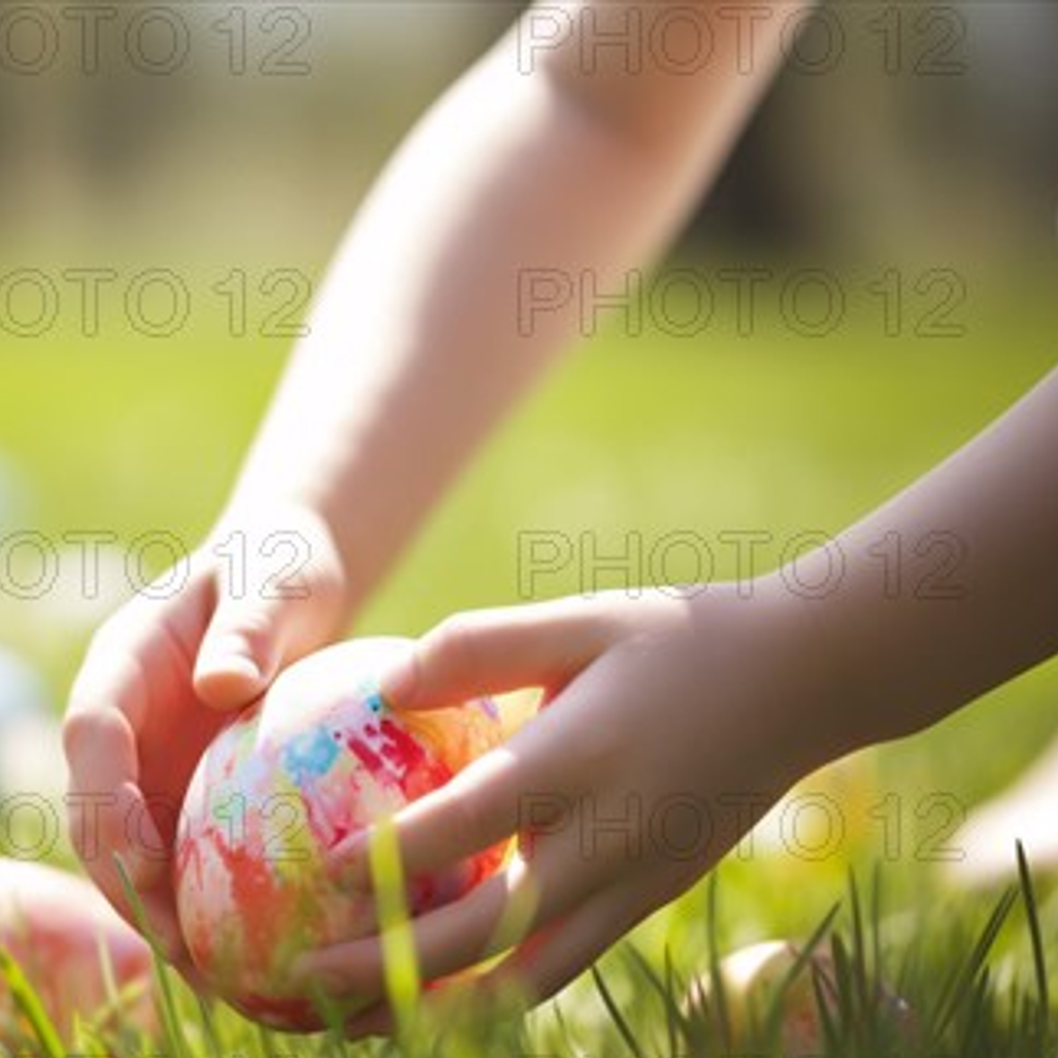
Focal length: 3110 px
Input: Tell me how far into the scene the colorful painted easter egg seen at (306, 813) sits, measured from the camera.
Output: 58.0 centimeters.
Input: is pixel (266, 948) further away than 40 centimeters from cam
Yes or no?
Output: Yes.
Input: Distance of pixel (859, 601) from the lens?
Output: 56.0 centimeters.
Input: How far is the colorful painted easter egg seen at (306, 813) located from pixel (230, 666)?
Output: 3.5 centimeters.
